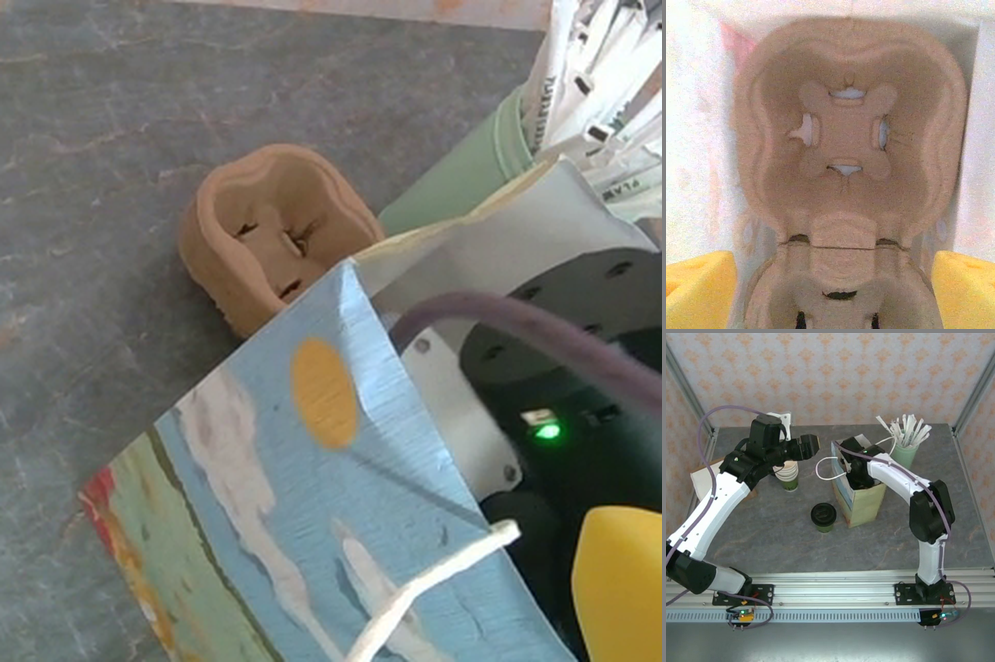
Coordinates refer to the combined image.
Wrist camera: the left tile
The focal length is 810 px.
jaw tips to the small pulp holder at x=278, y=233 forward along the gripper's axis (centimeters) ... 38.3
